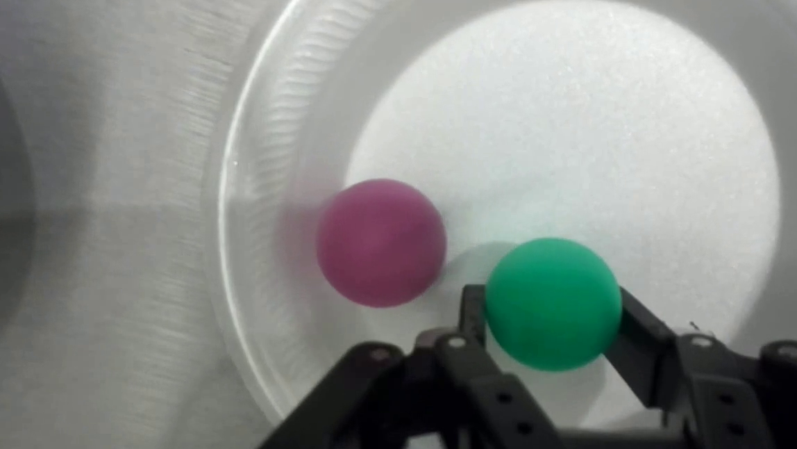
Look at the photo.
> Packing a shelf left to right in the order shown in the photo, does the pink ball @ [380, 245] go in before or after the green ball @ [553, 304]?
before
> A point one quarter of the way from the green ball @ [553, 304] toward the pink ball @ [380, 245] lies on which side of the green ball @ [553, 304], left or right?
left
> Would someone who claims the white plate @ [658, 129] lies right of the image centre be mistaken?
no
